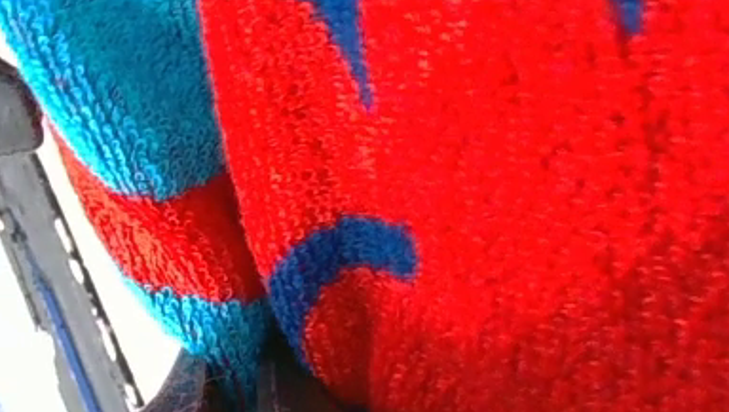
How far from the camera would you say pixel (386, 369) is in centimeters? Answer in a sentence.
Answer:
Pixel (386, 369) sits about 10.5 cm away.
depth from camera for pixel (526, 262)
(Unit: centimeters) Tell me briefly.
Answer:
Somewhere near 8.7 cm.
Is the distance from the camera to pixel (243, 302) smaller than the distance from the camera to pixel (640, 382)?
Answer:
no
